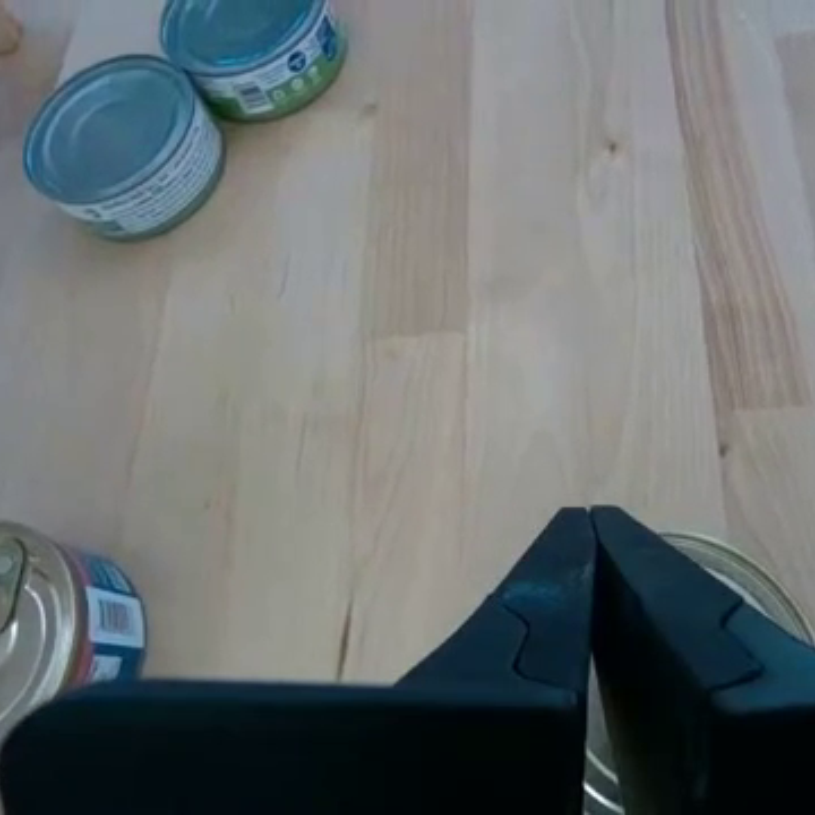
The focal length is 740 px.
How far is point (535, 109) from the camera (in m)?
0.336
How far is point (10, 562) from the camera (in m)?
0.248
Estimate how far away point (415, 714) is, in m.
0.034
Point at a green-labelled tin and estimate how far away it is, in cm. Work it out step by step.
Position in the image: (259, 48)
Edge pixels: (170, 61), (345, 61)
Size in pixels = 345 − 170 = 175 px
True size ≈ 8.1 cm
Distance = focal length × true size / size in pixels = 740 × 8.1 / 175 = 34.3 cm
